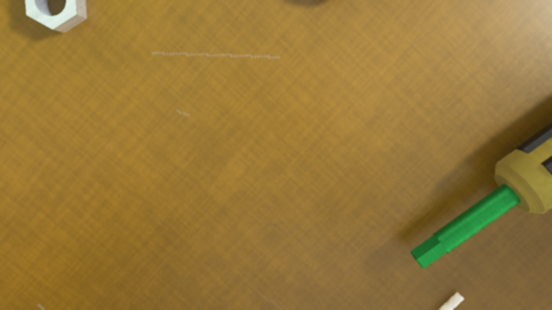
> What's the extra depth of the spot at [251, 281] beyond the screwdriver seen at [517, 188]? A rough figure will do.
2 cm
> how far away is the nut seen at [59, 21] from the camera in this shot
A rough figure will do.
14 cm
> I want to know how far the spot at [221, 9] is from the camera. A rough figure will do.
15 cm
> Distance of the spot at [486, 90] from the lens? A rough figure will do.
16 cm
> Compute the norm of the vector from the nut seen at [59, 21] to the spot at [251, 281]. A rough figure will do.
11 cm
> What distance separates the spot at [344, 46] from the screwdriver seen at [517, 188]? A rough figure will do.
7 cm
